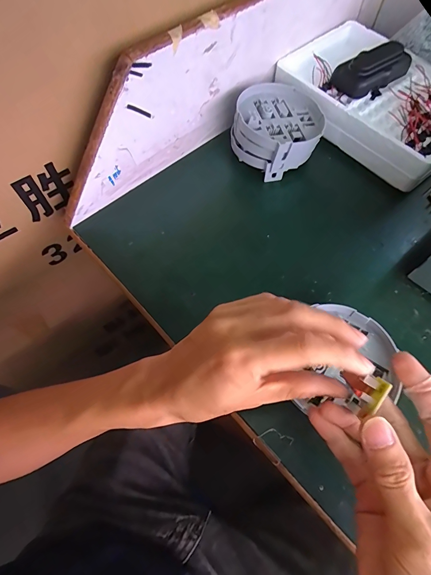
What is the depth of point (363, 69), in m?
0.391
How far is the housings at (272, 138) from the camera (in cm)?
39.4
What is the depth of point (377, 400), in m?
0.185
